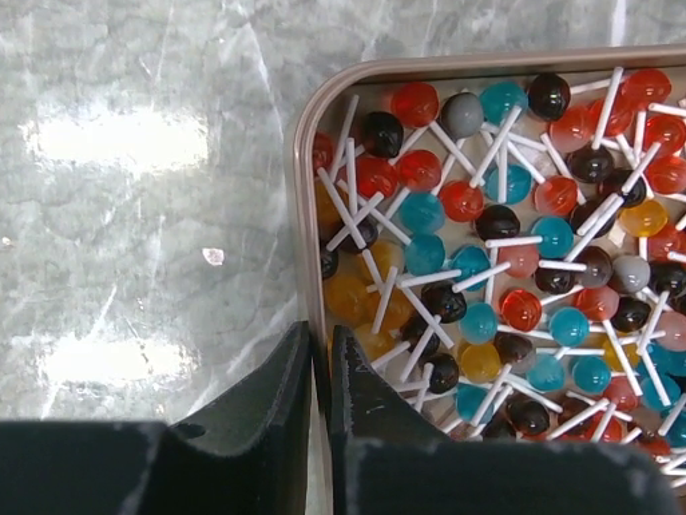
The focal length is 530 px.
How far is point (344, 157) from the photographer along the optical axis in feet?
0.549

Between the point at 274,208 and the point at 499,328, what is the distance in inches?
3.60

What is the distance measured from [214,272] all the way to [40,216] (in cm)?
5.7

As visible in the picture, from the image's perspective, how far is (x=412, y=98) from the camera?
166 mm

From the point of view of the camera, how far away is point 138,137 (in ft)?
0.545

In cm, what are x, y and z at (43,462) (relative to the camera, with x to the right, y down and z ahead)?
(-1.9, 1.3, 3.2)

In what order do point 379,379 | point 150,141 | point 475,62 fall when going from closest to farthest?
1. point 379,379
2. point 475,62
3. point 150,141

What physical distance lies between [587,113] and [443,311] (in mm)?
83

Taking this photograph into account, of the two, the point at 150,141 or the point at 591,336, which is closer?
the point at 150,141

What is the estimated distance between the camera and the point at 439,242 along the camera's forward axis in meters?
0.177

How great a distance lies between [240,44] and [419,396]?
0.131m

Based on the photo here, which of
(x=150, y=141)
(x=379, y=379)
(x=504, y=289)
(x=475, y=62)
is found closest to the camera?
(x=379, y=379)

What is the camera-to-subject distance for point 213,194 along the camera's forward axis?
0.568 feet

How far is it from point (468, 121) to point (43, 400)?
0.561 ft

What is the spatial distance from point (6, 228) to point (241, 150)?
78 millimetres

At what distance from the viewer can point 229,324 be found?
183 mm

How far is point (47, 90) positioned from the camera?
15.9cm

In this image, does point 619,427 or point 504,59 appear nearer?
point 504,59

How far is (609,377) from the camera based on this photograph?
0.196 metres

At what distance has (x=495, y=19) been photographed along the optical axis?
0.177m

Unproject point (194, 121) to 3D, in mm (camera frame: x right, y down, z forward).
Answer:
(-47, -43, 168)

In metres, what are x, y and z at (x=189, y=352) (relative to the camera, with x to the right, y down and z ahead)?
(-0.054, 0.033, 0.183)
